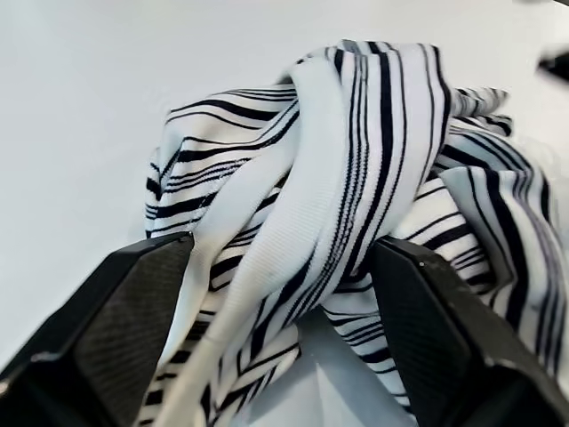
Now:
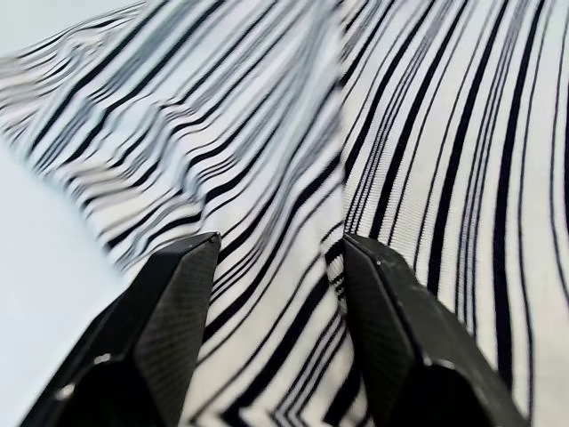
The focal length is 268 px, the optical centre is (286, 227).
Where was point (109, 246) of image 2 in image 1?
moved
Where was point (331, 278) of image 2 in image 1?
moved
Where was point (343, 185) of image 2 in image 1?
moved
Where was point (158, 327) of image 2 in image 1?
on the gripper
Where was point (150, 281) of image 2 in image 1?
on the gripper
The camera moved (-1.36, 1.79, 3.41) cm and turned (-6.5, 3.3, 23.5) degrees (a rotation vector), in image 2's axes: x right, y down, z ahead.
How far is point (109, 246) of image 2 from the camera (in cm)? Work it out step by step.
Match in image 1: it moved, so can't triangulate
Depth by eye: about 11.3 cm
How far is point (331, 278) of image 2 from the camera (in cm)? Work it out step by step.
Match in image 1: it moved, so can't triangulate
Depth by eye: about 8.9 cm
